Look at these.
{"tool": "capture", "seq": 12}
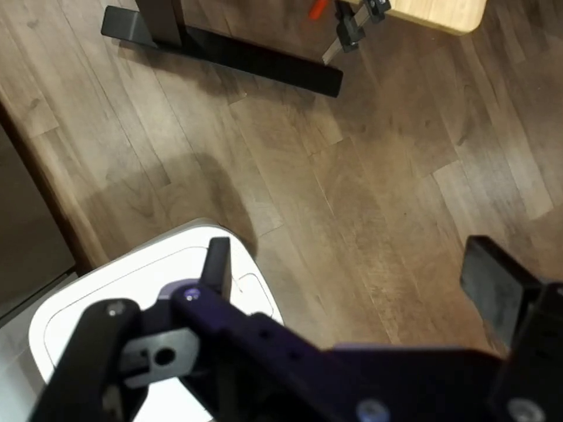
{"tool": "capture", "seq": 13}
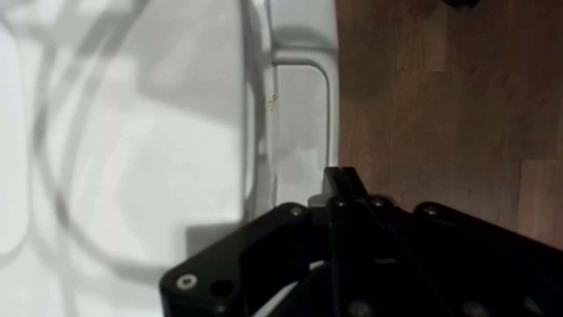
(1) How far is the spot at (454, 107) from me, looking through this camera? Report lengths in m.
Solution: 0.81
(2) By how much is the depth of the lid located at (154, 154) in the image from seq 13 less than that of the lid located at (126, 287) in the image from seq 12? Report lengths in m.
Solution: 0.54
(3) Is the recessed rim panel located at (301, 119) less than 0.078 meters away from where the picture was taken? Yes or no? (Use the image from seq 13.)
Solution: no
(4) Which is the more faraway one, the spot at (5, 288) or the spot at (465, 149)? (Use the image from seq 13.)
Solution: spot at (465, 149)
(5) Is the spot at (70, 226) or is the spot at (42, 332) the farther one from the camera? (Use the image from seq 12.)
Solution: spot at (70, 226)
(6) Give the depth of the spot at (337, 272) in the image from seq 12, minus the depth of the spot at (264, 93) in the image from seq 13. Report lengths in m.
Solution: 1.19
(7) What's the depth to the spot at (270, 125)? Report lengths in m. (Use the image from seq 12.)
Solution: 1.30
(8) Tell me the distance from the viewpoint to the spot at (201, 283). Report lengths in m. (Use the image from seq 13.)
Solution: 0.09
